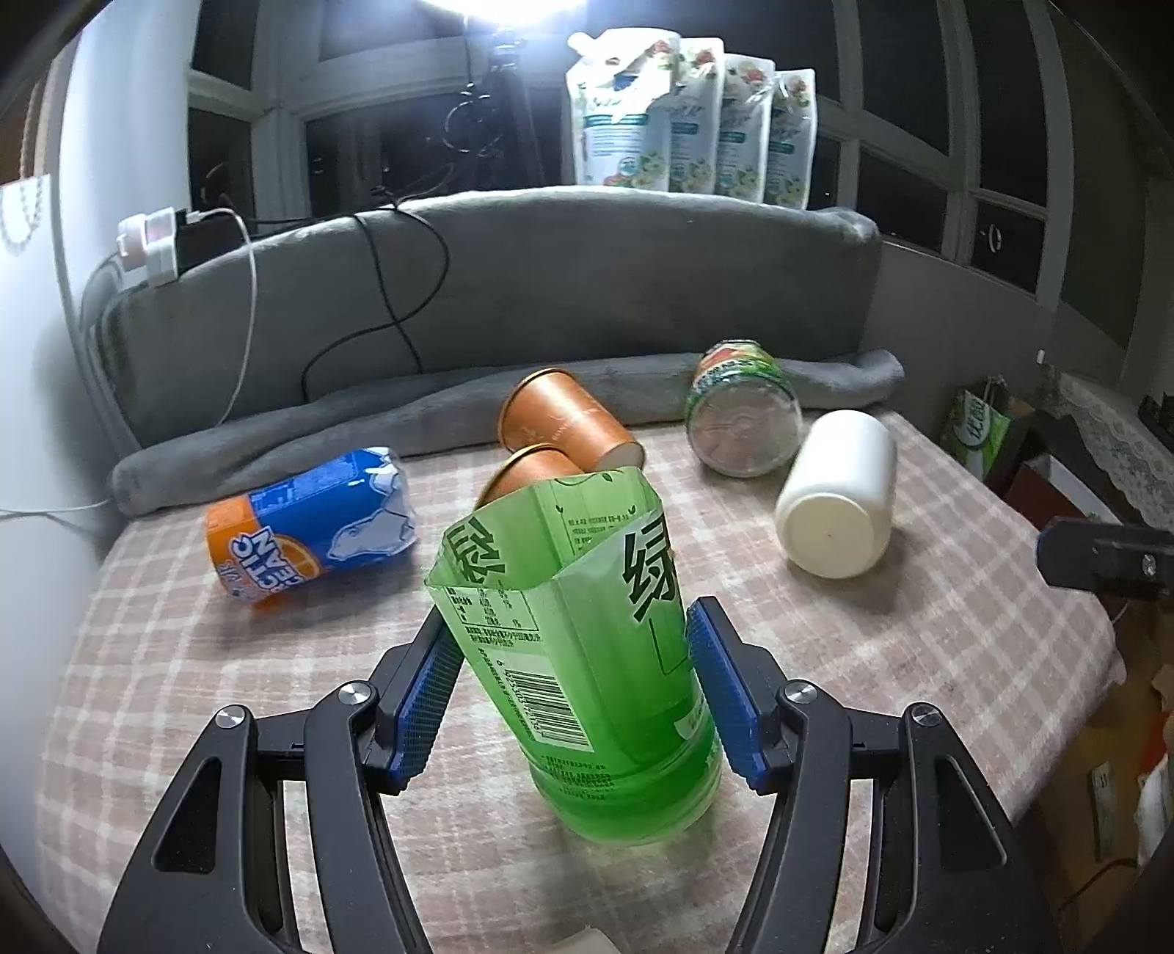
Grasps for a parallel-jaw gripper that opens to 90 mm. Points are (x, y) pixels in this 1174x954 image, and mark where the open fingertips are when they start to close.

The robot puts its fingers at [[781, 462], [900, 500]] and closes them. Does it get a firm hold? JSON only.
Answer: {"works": true}

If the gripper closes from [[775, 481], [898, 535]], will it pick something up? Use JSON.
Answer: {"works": true}

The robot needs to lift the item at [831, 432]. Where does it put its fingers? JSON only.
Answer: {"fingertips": [[777, 462], [903, 511]]}

